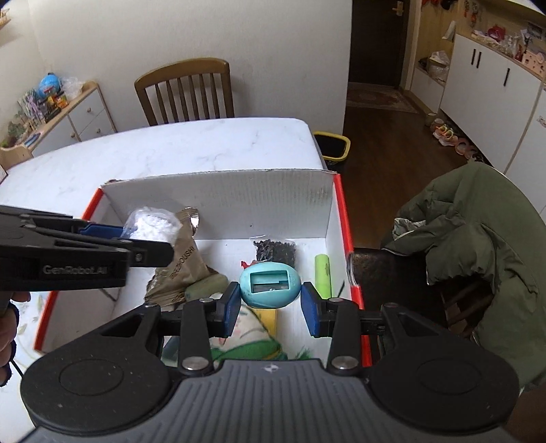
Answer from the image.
[request] Camera distance of the spot at (234,213)?
[reply] 11.4 inches
[request] Which would the camera see as farther away: the spot at (365,187) or the spot at (203,207)?
[reply] the spot at (365,187)
[request] I'm trying to figure out if the spot at (94,125) or the spot at (410,144) is closer to the camera. Which?
[reply] the spot at (94,125)
[request] depth of the spot at (163,255)
[reply] 6.8 inches
[request] More than 20 inches between the camera and the spot at (131,105)?
[reply] yep
